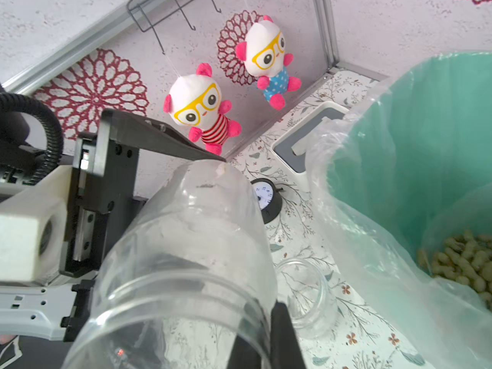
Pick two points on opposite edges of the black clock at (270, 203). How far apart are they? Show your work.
True size: about 8.5 cm
Edge pixels: (262, 178), (275, 218)
Size in pixels = sqrt((275 - 262)^2 + (218 - 178)^2) = 42 px
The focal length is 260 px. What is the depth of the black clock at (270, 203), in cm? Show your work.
Distance = focal length * true size / size in pixels = 260 * 8.5 / 42 = 52.6 cm
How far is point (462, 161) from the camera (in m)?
0.316
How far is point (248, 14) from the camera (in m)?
0.627
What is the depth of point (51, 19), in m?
0.462
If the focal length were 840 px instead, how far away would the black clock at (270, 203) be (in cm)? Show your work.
Distance = focal length * true size / size in pixels = 840 * 8.5 / 42 = 170.0 cm
